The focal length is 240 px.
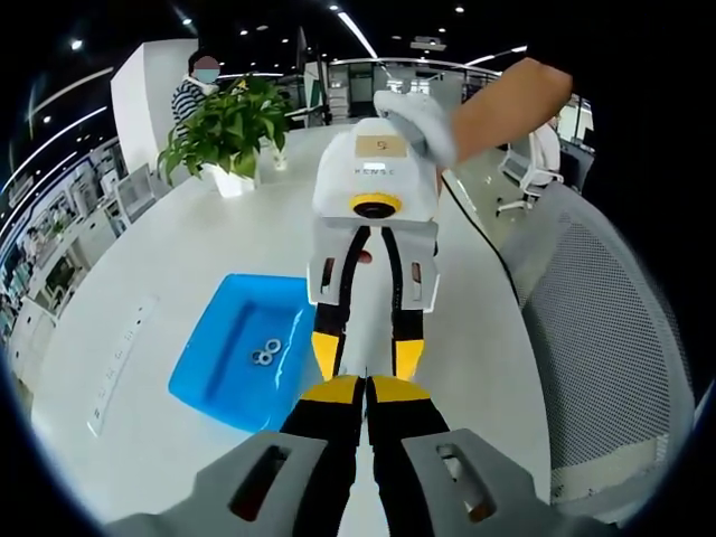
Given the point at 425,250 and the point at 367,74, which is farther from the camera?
the point at 367,74

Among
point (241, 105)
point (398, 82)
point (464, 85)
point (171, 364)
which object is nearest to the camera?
point (171, 364)

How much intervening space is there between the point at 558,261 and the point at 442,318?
0.18 m

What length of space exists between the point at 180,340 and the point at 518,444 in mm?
422

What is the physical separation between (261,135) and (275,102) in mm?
98

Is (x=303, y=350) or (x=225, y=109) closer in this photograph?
(x=303, y=350)

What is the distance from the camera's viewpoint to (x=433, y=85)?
4.12 m

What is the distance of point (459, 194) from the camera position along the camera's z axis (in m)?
0.51

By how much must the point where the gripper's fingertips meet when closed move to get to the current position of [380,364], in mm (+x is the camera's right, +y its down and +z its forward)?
(15, 39, 114)

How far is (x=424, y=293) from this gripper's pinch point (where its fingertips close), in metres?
0.07

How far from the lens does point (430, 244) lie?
0.545ft

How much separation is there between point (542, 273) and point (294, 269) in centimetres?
36.6

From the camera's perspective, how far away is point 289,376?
0.630ft

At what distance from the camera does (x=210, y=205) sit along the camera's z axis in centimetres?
57.3

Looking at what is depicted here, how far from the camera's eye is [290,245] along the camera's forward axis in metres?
0.39

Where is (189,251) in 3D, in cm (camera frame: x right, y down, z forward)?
(-36.7, -3.9, 40.4)

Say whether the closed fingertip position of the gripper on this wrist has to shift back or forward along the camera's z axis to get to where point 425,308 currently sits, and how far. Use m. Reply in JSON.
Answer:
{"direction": "forward", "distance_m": 0.047}

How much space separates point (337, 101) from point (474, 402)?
21.623 feet

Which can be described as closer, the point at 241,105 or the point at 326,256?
the point at 326,256

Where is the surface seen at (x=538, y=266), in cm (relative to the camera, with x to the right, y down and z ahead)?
(25.7, -0.4, 27.6)

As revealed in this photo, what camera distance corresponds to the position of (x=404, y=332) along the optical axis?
0.16m

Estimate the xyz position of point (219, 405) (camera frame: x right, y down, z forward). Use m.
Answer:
(-0.150, 0.143, 0.186)

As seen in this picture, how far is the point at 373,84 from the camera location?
451.1cm

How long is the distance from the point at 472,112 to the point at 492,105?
0.03 meters

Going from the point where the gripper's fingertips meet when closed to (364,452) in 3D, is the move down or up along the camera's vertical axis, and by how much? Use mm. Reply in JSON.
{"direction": "down", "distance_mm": 102}

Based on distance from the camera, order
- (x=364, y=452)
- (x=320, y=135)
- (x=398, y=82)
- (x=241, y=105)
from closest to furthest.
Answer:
1. (x=364, y=452)
2. (x=241, y=105)
3. (x=320, y=135)
4. (x=398, y=82)

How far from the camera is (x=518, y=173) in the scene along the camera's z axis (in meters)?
1.49
